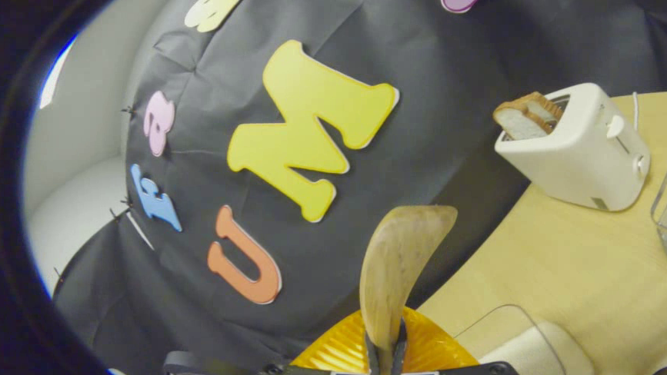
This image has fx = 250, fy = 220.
[request] Is the spot at (254, 120) out past 100 cm from the camera? Return a boolean.
[reply] false
[request] The spot at (441, 125) is how far from the spot at (254, 120)? Tell me briefly.
[reply] Roughly 40.4 cm.
[request] What is the depth value of the white toaster @ (581, 148)? Tell me briefly.
[reply] 18.4 cm or so.
[request] Calculate the distance from the white toaster @ (581, 148) to the wooden spoon @ (397, 267). Answer in a sentence.
[reply] My estimate is 29.0 cm.
[request] Tell me the distance from the viewpoint to the wooden spoon @ (397, 267). Answer in a sentence.
[reply] The wooden spoon @ (397, 267) sits about 8.9 cm away.
